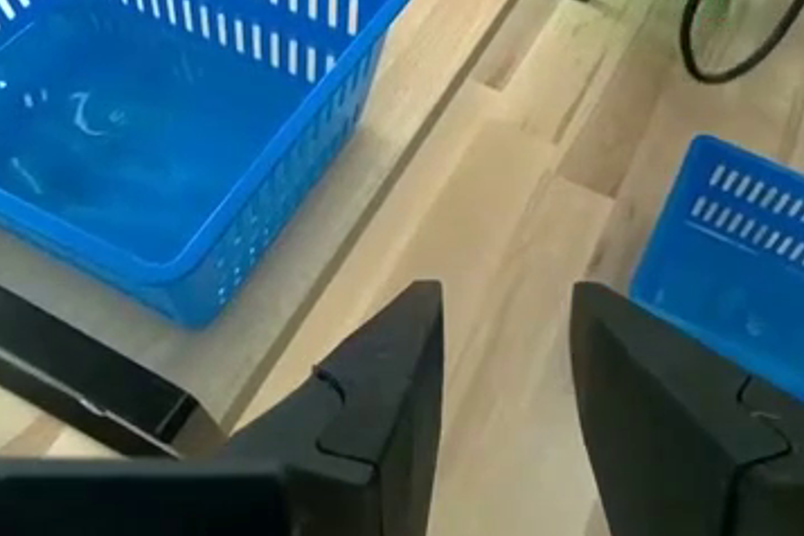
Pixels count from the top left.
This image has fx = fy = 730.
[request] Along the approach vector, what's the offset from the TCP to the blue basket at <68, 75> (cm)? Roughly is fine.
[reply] Around 15 cm.
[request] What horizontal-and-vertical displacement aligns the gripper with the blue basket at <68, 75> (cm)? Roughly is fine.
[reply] 14 cm to the left, 1 cm up.
